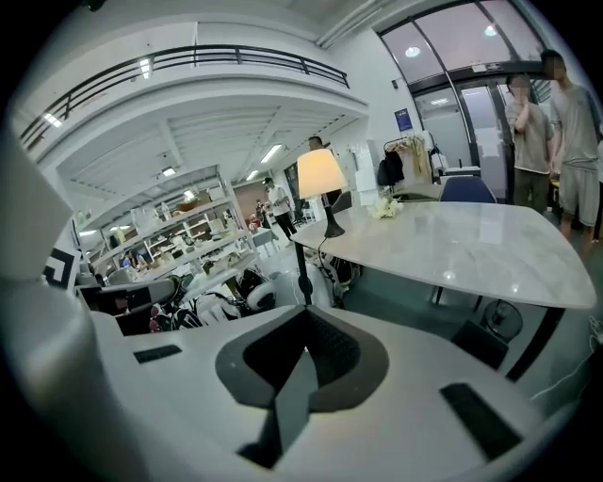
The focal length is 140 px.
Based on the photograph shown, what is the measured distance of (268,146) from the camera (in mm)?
3457

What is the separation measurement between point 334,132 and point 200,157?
3523 millimetres

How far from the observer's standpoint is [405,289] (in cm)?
100.6

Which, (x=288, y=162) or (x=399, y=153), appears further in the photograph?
(x=288, y=162)

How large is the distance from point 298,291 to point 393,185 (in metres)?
2.90

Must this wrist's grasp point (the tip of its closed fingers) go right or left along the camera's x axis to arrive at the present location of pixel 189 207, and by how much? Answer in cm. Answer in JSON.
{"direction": "left", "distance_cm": 118.8}

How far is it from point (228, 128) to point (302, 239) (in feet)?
9.41

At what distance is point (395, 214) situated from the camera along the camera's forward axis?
63.3cm

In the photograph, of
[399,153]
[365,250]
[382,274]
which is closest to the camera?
[365,250]

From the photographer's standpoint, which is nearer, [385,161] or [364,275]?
[364,275]

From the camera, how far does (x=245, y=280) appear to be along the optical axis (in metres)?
1.40

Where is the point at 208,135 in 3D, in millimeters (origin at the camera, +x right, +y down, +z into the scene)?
(-1819, -1870, 2012)

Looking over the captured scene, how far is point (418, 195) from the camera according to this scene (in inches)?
64.19

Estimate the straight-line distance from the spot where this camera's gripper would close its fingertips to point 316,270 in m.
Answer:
0.98

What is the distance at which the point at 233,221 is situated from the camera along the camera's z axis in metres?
1.48

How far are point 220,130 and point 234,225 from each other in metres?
2.08

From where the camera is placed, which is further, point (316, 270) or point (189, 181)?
point (189, 181)

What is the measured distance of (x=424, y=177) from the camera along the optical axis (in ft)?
7.04

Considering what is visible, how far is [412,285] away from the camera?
1.01 metres

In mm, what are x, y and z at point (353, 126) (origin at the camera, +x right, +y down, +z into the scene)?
(1180, -2715, 2946)

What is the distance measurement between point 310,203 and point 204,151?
370.5 cm

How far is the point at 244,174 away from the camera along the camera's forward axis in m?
4.62

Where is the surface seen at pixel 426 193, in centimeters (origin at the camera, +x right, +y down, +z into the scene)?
(164.4, -57.5, 157.0)

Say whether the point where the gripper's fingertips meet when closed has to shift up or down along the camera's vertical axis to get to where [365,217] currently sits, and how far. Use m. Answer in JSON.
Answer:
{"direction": "up", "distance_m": 0.149}

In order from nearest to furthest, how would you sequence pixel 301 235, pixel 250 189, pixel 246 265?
pixel 301 235
pixel 246 265
pixel 250 189

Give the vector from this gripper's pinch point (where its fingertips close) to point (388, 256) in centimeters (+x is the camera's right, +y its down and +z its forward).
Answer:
(23.7, 0.7, 25.8)

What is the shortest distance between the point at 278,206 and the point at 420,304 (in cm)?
285.1
